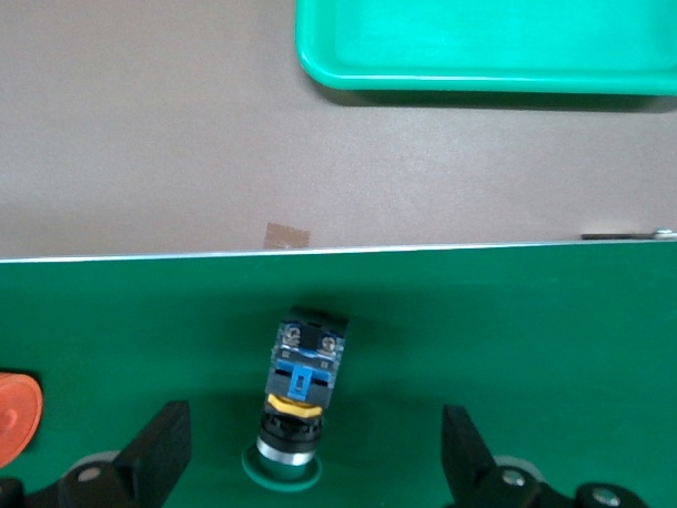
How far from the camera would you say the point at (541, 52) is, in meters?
approximately 0.263 meters

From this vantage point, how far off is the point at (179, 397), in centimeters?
approximately 22.4 centimeters

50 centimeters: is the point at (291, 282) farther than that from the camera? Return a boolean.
false

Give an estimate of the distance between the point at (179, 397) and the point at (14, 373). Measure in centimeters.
approximately 9.1 centimeters

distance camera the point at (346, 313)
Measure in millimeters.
approximately 213 millimeters

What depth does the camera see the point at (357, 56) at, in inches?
approximately 10.8 inches

